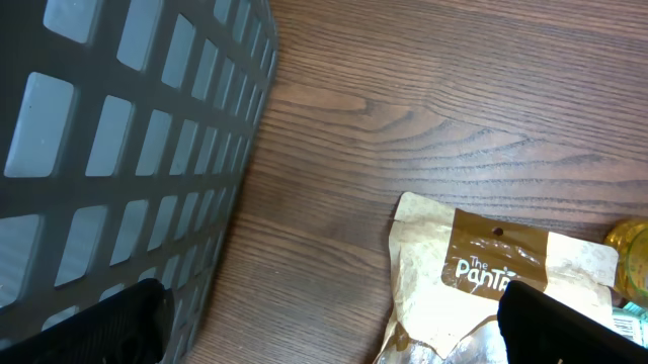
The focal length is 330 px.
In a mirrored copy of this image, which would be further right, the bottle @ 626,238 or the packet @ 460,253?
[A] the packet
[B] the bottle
[A] the packet
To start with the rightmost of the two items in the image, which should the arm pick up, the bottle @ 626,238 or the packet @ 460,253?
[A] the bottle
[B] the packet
[A] the bottle
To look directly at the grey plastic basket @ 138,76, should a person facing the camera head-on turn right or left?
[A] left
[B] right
[B] right
